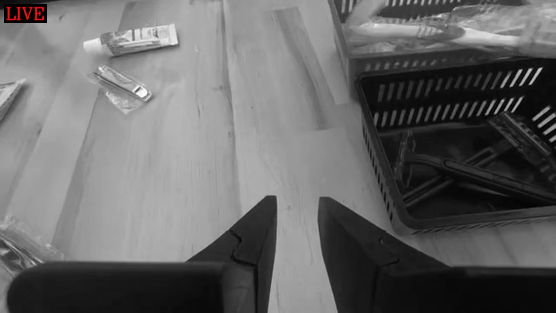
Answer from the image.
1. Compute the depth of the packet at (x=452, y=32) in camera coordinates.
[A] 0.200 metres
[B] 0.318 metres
[A]
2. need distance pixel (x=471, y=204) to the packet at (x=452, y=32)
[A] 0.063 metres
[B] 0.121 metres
[B]
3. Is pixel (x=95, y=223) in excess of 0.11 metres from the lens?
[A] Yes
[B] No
[A]
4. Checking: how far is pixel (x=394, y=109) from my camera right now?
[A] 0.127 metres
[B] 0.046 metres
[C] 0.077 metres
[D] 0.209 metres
[D]
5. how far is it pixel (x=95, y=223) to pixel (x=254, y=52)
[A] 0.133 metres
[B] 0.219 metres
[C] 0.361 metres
[B]
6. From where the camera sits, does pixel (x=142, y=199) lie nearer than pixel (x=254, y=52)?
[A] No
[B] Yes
[B]
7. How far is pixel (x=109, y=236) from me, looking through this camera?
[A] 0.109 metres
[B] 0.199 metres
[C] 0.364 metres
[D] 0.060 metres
[B]
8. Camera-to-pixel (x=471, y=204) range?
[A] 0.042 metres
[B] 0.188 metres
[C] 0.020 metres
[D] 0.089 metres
[B]
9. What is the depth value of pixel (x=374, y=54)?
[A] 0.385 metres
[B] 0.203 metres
[B]
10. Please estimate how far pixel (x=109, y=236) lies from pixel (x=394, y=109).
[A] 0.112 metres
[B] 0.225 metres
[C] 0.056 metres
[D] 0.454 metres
[B]
